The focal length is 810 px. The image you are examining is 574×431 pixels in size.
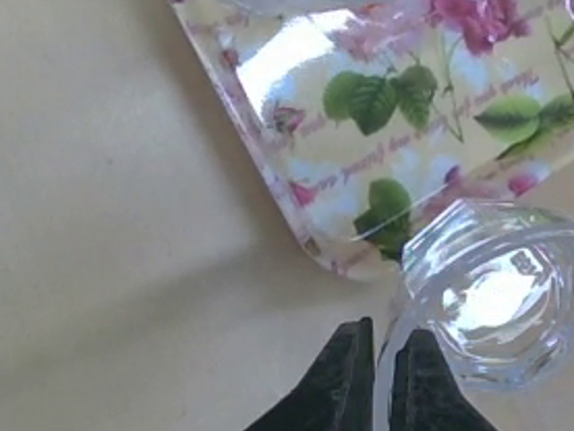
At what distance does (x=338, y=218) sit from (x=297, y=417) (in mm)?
142

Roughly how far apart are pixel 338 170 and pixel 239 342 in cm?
5.6

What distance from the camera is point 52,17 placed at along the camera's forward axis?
0.21 metres

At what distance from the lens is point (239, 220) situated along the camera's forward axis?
23.0cm

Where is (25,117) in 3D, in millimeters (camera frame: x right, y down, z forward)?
(-63, -24, 212)

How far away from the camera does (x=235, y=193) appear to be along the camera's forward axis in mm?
230

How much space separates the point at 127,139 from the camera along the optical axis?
0.22 metres

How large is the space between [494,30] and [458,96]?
0.03 meters

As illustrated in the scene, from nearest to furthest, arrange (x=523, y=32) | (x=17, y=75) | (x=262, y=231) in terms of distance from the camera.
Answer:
(x=17, y=75) → (x=262, y=231) → (x=523, y=32)

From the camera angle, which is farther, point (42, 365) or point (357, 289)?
point (357, 289)

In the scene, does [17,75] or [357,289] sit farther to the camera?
[357,289]

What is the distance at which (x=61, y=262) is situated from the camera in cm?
21.5

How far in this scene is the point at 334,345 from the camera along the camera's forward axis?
131 mm

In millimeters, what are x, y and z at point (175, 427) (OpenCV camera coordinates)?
(-30, 58, 226)

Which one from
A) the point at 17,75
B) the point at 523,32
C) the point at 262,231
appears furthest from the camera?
the point at 523,32

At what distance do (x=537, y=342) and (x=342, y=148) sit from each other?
0.315 feet

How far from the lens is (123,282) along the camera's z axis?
0.22m

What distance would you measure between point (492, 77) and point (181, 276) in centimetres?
11.4

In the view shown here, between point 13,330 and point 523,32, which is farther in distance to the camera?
point 523,32

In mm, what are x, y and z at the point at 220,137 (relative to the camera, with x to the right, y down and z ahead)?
(-17, -21, 228)

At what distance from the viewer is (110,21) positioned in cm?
21.8

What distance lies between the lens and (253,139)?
0.715ft

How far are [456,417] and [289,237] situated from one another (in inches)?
5.64
